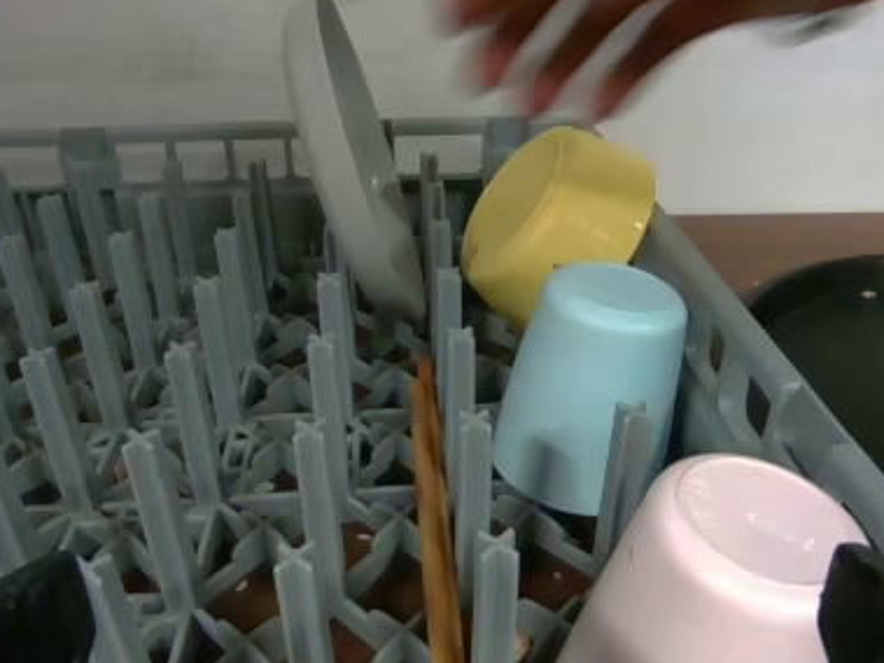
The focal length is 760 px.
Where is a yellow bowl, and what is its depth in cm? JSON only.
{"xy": [565, 201], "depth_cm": 36.8}
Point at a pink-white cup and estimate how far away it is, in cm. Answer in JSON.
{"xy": [696, 638], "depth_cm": 18.0}
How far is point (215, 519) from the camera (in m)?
0.314
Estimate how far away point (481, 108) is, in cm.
58.8
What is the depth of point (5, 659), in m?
0.078
